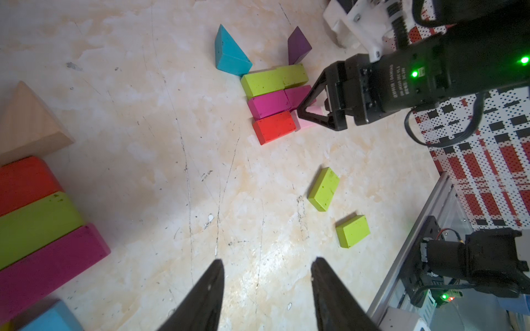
What's the actual width across the red wooden block @ (x=273, y=127)?
a: 0.020 m b: 0.045 m c: 0.030 m
=> c
Depth to the red wooden block @ (x=273, y=127), please.
a: 0.467 m b: 0.255 m c: 0.855 m
=> b
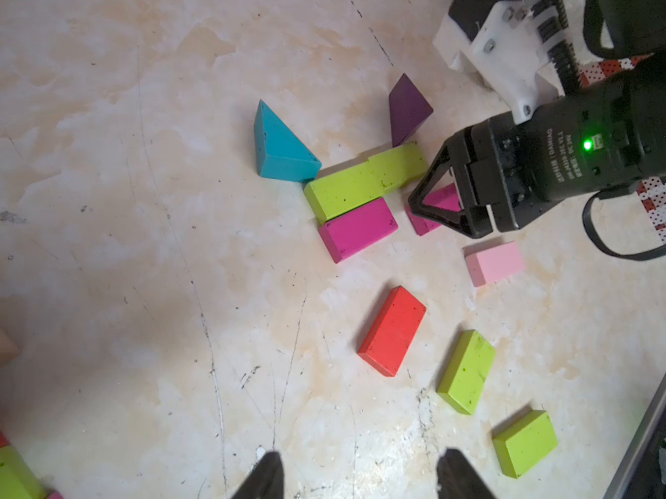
Depth to the red wooden block @ (x=383, y=349), please.
a: 0.244 m b: 0.170 m c: 0.119 m
=> a
